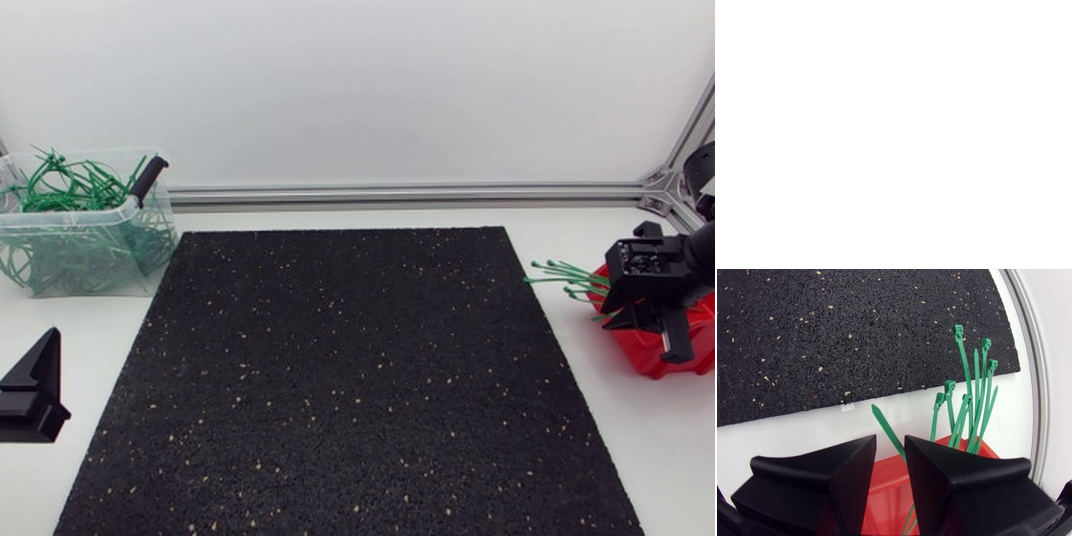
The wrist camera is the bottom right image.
Prompt: How far from the camera would you say the surface at <760, 432> is? I need it in meters. Return JSON.
Response: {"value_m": 0.148}

Prompt: In this image, is the surface at <931, 408> over 0.13 metres away from the camera? Return JSON.
Response: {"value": true}

Prompt: Given the surface at <844, 398> and the surface at <973, 438>, return the one closer to the camera. Return JSON.
Response: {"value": "surface at <973, 438>"}

Prompt: What depth would a depth sensor at the camera report for the surface at <839, 417>? I need it in meters. Return JSON.
Response: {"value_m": 0.178}

Prompt: Tell me how far into the scene the surface at <805, 326> sits, measured from the camera. I need it in meters. Return JSON.
Response: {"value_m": 0.150}

Prompt: How far from the camera would you say the surface at <768, 315> is? I need it in meters. Return JSON.
Response: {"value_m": 0.134}

Prompt: If I drew a straight line from the surface at <760, 432> to the surface at <839, 417>, how long would it be? I need it in meters. Return JSON.
Response: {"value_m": 0.102}

